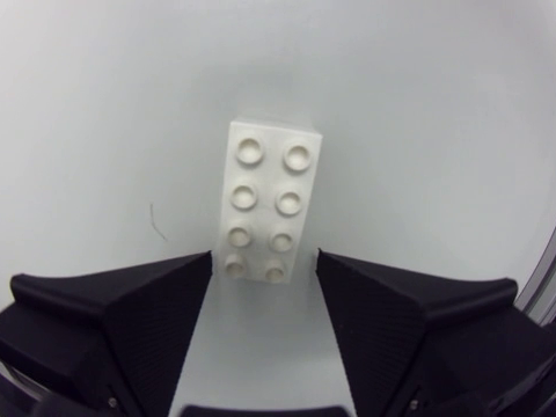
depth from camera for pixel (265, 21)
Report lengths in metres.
0.084 metres
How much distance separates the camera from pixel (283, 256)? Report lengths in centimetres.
10.6 centimetres
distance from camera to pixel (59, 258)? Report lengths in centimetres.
12.9 centimetres
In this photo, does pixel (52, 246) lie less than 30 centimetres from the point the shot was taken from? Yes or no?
yes
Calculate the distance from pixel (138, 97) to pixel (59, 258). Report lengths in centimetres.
12.4 centimetres
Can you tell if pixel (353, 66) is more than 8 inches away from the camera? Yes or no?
no
